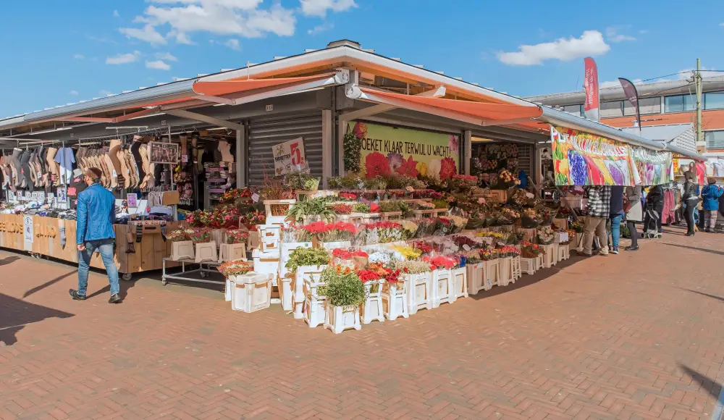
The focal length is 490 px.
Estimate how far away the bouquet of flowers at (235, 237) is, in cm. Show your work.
Opposite edges: (226, 235), (248, 235)
Actual span: about 37.4 cm
Span in pixels = 248 - 226 = 22 px
Distance from the camera = focal length * actual span / span in pixels = 490 * 37.4 / 22 = 833.0 cm
